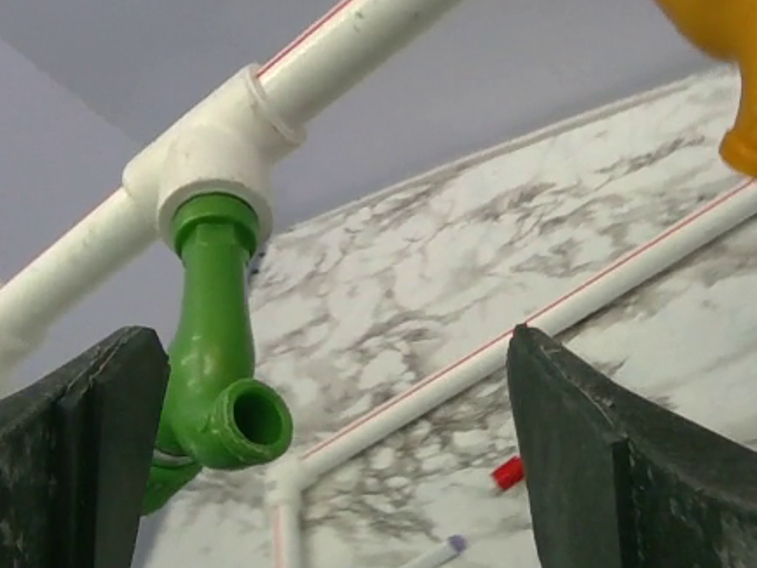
Quick one: fingertip distance to the white pipe joint at x=215, y=155 (centimetres)? Answer in JSON. Answer: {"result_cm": 11.3}
Compute the distance between the fingertips and the green tap at x=224, y=417. (in centimetres) Answer in JSON. Answer: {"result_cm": 4.4}
